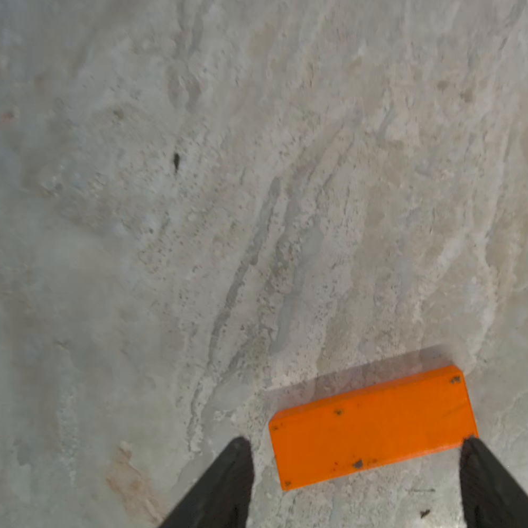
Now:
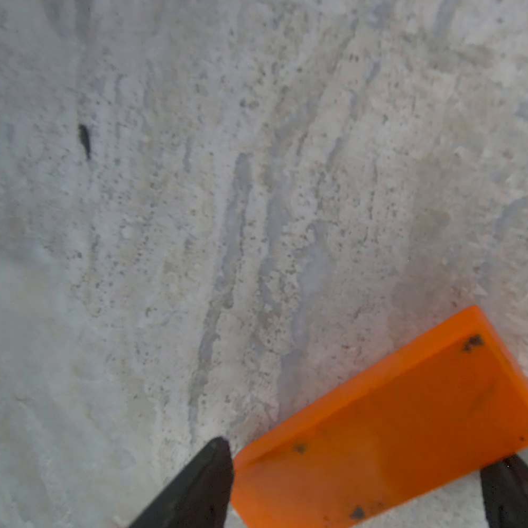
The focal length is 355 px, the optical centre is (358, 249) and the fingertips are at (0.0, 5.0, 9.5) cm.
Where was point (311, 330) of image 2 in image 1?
[305, 277]
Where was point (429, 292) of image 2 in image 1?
[374, 254]
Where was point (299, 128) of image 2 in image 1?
[310, 167]
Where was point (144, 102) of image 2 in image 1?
[221, 146]
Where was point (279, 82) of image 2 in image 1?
[302, 144]
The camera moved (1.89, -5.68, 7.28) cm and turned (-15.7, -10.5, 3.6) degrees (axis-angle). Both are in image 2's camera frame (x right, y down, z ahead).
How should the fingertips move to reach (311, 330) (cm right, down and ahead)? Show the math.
Same point in image 1: (305, 277)
Lens distortion: small
Corrected for the turn = (305, 277) rotated by (15.7, 10.5, -3.6) degrees = (369, 180)
Disparity in y = 180 − 330 = -150 px
Pixels from centre = 180 − 249 = -69 px
Depth = (focal length × move down − pixels from centre × move ahead) / disparity = (355 × (-5.68) − (-69) × 7.28) / (-150) = (-2016.4 − (-502.32)) / (-150) = -1514.08 / (-150) = 10.1 cm
Right of the camera ≈ -1.3 cm
Down from the camera ≈ 2.1 cm
From the fingertips = (right, down, depth) − fingertips = (-1.3, 2.1, 10.1) − (0.0, 5.0, 9.5) = (-1.3, -2.9, 0.6) cm
Between the fingers? no
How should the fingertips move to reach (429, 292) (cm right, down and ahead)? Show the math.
Same point in image 1: (374, 254)
Lens distortion: small
Corrected for the turn = (374, 254) rotated by (15.7, 10.5, -3.6) degrees = (440, 150)
Disparity in y = 150 − 292 = -142 px
Pixels from centre = 150 − 249 = -99 px
Depth = (focal length × move down − pixels from centre × move ahead) / disparity = (355 × (-5.68) − (-99) × 7.28) / (-142) = (-2016.4 − (-720.72)) / (-142) = -1295.68 / (-142) = 9.1 cm
Right of the camera = (x − centre x) × depth / focal length = (429 − 358) × 9.1 / 355 = 1.8 cm
Down from the camera = (y − centre y) × depth / focal length = (292 − 249) × 9.1 / 355 = 1.1 cm
From the fingertips = (right, down, depth) − fingertips = (1.8, 1.1, 9.1) − (0.0, 5.0, 9.5) = (1.8, -3.9, -0.4) cm
Between the fingers? no
